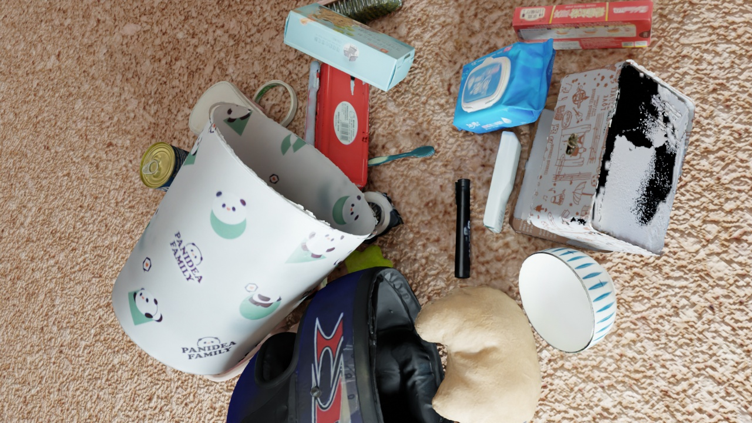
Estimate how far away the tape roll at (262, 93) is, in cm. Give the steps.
Opposite edges: (259, 87), (294, 117)
True size ≈ 7.5 cm
Size in pixels = √((294 − 259)² + (117 − 87)²) = 46 px
Focal length ≈ 540 px
Depth = focal length × true size / size in pixels = 540 × 7.5 / 46 = 88.0 cm
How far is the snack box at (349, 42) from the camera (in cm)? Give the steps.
Opposite edges: (286, 17), (408, 72)
True size ≈ 18.9 cm
Size in pixels = √((408 − 286)² + (72 − 17)²) = 134 px
Depth = focal length × true size / size in pixels = 540 × 18.9 / 134 = 76.2 cm
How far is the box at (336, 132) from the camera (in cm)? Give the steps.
Opposite edges: (312, 61), (362, 188)
True size ≈ 20.2 cm
Size in pixels = √((362 − 312)² + (188 − 61)²) = 136 px
Depth = focal length × true size / size in pixels = 540 × 20.2 / 136 = 80.2 cm
